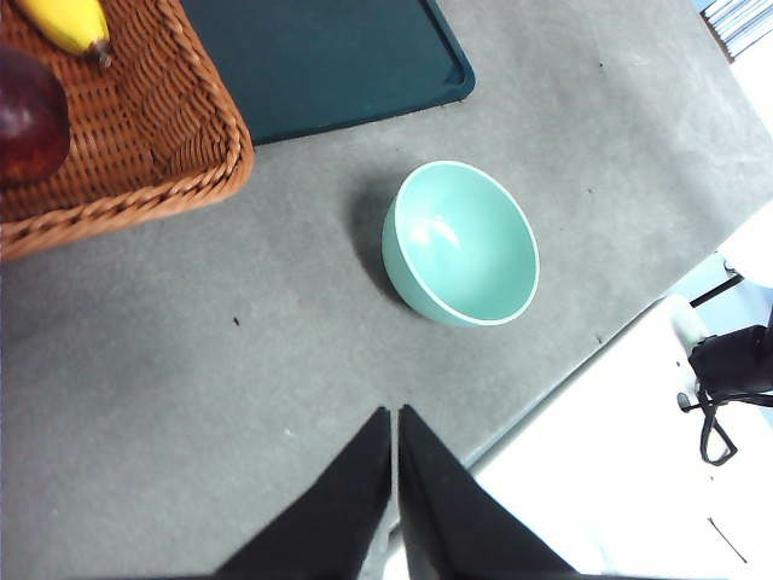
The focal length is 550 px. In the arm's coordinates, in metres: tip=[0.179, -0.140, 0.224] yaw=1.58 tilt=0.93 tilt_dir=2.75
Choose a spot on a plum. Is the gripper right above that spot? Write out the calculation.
Plum: at (25, 115)
Spot straight below the gripper: (217, 509)
Offset right in the image ≈ -0.120 m
Offset up in the image ≈ 0.148 m
Image right, in the arm's axes = (cos(yaw), sin(yaw)) = (cos(1.58), sin(1.58)) = (-0.009, 1.000)
Image up, in the arm's axes = (-sin(yaw), cos(yaw)) = (-1.000, -0.009)
Move = offset right × image right + offset up × image up = -0.120 × (-0.009, 1.000) + 0.148 × (-1.000, -0.009) = (-0.147, -0.121) m
Goal = tip + move = (0.179, -0.140) + (-0.147, -0.121) = (0.032, -0.261) m
Length of the move = √((-0.147)² + (-0.121)²) = 0.190 m
Lined up (within 0.02 m)? 0.190 ≥ 0.02, so no
